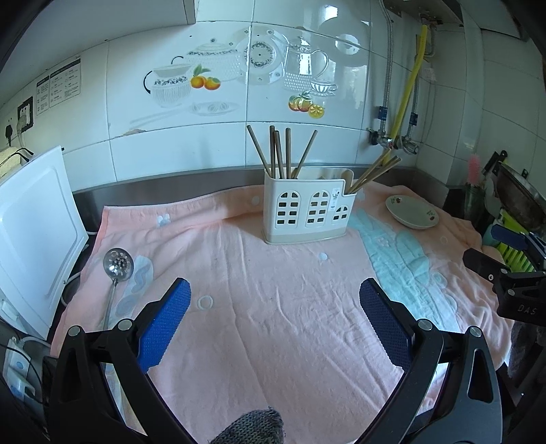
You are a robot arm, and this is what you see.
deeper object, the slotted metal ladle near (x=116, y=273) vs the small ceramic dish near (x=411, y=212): The small ceramic dish.
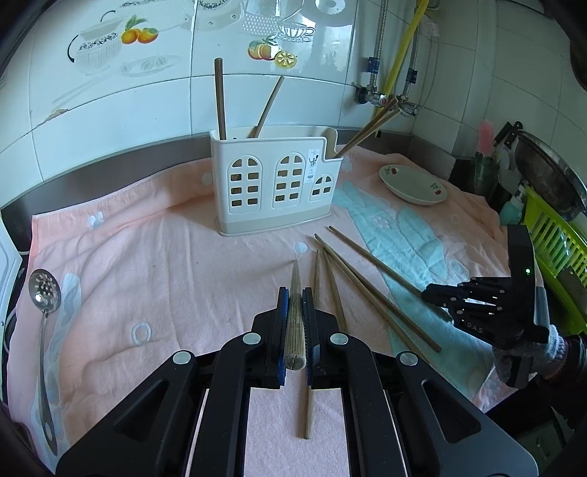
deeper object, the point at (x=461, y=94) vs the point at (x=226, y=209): The point at (x=461, y=94).
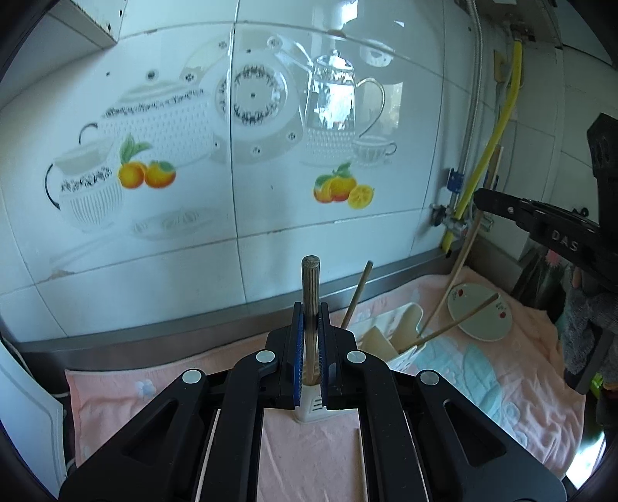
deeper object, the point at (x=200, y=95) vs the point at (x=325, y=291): The point at (x=325, y=291).
